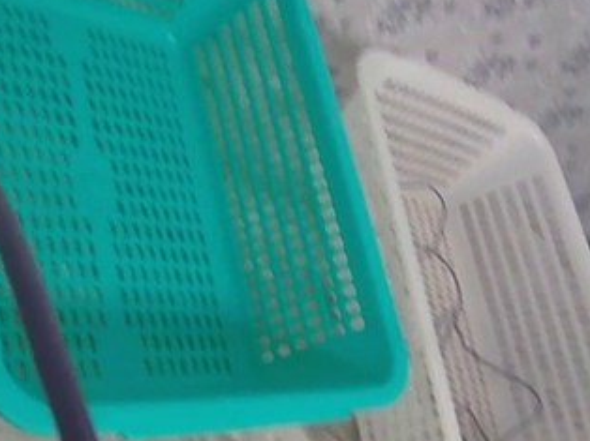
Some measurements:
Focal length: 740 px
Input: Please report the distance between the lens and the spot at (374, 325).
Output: About 44.1 cm.
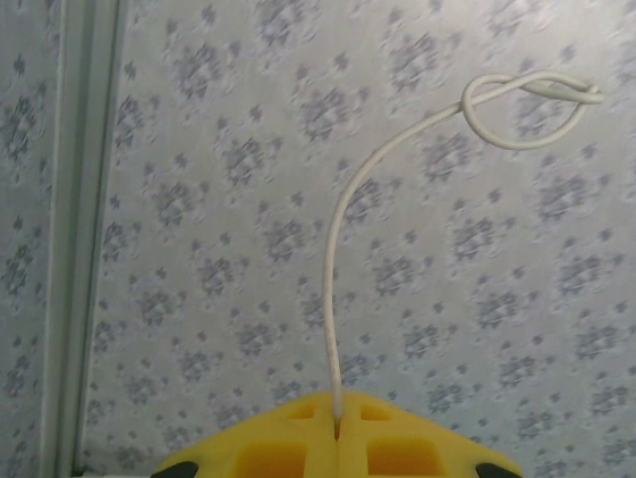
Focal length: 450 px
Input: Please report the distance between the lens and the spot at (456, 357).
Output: About 48.7 cm.
